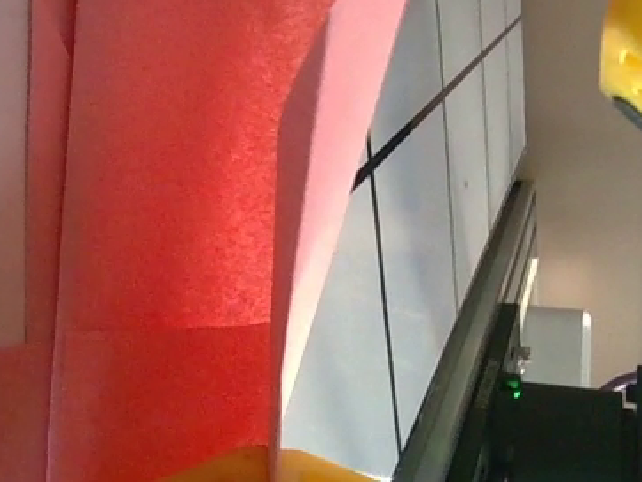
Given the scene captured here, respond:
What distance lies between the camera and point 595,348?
692 mm

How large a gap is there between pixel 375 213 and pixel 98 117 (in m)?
0.126

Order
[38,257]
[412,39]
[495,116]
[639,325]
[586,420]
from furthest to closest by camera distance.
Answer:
[639,325] > [495,116] > [586,420] > [412,39] > [38,257]

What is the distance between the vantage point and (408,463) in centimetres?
24.4

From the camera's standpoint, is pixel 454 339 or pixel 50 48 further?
pixel 454 339

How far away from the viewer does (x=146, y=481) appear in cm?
9.1

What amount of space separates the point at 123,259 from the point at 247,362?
0.023 metres

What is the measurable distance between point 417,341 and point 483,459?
11.1cm

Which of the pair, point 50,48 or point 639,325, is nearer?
point 50,48

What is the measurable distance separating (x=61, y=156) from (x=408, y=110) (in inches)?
6.56

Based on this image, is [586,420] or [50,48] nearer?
[50,48]

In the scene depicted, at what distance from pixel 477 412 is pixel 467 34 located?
0.178 metres

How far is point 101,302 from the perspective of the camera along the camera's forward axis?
87 millimetres

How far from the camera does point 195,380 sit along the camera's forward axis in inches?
3.72

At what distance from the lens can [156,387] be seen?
9.2 centimetres

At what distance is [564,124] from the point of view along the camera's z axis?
0.616 metres

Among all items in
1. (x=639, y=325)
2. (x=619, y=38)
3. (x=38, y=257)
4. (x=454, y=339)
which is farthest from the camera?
(x=639, y=325)

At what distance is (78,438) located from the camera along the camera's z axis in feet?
0.276

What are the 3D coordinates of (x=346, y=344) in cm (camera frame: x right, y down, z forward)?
(0.6, 2.7, 18.3)

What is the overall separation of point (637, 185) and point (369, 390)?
1.624 ft

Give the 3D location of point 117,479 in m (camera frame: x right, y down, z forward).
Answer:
(-0.026, 0.031, 0.088)

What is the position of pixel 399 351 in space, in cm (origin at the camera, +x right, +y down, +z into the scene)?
(2.5, 3.6, 23.2)

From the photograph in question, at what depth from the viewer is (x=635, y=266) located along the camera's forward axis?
64.8 centimetres
